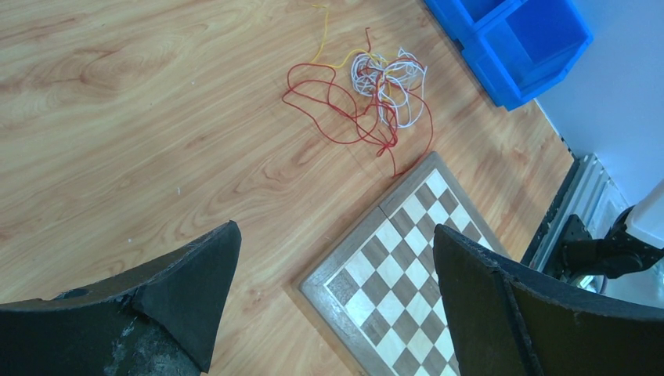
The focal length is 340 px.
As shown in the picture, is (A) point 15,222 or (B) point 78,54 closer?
(A) point 15,222

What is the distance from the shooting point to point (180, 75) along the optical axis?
1.225ft

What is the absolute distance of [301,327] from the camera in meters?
0.372

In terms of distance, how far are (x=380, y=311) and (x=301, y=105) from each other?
27.3 cm

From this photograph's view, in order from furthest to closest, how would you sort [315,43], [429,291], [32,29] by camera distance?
1. [315,43]
2. [429,291]
3. [32,29]

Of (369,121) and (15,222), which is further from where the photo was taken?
(369,121)

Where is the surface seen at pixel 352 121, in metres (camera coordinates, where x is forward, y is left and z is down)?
(0.473, -0.020, -0.098)

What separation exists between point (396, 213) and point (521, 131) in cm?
39.6

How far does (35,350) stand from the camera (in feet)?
0.169

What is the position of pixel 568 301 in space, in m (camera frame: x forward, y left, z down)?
(0.070, -0.048, 0.023)

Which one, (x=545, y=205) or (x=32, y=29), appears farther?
(x=545, y=205)

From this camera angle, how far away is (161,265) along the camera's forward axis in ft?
0.308

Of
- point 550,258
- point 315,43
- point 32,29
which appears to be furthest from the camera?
point 550,258

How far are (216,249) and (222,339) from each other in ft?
0.840

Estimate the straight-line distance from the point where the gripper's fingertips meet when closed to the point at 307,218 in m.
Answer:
0.259

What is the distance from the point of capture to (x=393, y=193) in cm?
44.4

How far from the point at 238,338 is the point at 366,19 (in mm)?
485

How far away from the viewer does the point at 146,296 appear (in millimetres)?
76

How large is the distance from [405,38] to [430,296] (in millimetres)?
414

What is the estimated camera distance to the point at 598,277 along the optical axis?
2.113ft

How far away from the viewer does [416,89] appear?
550 millimetres

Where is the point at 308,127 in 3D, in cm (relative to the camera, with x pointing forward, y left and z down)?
(43.6, 3.9, -8.2)

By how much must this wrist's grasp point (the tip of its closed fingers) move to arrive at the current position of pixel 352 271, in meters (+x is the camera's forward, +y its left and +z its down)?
(0.239, -0.018, 0.075)

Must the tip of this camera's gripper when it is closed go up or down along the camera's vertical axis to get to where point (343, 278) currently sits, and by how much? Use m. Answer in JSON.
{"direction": "down", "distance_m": 0.081}

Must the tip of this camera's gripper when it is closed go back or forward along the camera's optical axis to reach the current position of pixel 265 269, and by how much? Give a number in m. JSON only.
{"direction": "forward", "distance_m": 0.218}

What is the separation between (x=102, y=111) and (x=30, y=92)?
0.055m

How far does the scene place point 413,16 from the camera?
1.937 feet
